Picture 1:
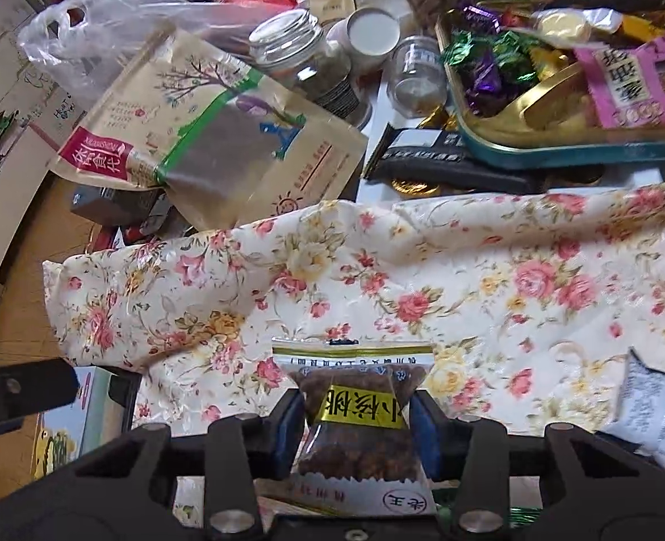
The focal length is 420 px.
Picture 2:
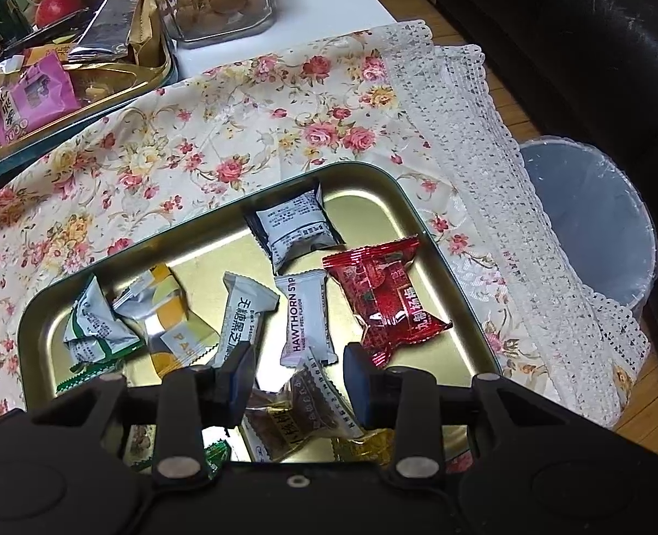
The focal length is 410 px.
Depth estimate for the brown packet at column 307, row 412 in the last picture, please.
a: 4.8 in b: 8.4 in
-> b: 8.4 in
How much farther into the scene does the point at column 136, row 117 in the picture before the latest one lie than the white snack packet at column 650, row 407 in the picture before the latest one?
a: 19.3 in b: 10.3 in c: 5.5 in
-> c: 5.5 in
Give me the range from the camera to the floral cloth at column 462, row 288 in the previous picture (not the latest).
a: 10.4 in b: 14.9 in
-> a: 10.4 in
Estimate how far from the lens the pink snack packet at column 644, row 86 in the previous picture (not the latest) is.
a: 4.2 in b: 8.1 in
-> b: 8.1 in
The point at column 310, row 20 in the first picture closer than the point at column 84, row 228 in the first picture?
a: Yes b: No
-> a: Yes
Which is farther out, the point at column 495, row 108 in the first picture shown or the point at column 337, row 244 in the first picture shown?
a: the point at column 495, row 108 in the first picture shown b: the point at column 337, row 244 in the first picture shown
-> b: the point at column 337, row 244 in the first picture shown
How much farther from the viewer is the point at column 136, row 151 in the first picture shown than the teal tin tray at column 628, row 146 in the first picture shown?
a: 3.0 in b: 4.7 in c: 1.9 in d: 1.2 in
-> a: 3.0 in
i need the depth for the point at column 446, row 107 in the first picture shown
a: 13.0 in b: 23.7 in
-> a: 13.0 in
